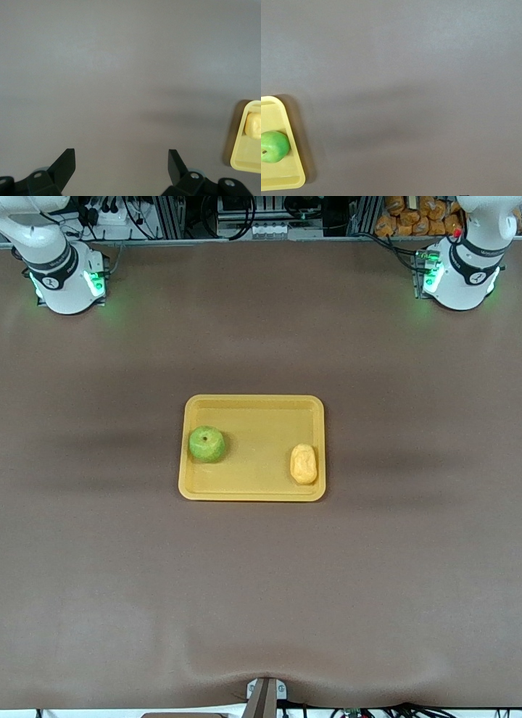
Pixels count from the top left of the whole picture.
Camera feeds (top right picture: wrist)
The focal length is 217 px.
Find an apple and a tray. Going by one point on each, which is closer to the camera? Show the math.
Apple: at (270, 147), depth ≈ 52.6 cm
Tray: at (263, 185), depth ≈ 61.9 cm
Comparison: 52.6 < 61.9
Closer to the camera: apple
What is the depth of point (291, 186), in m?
0.603
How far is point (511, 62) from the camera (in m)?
0.496
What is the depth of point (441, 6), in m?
0.474
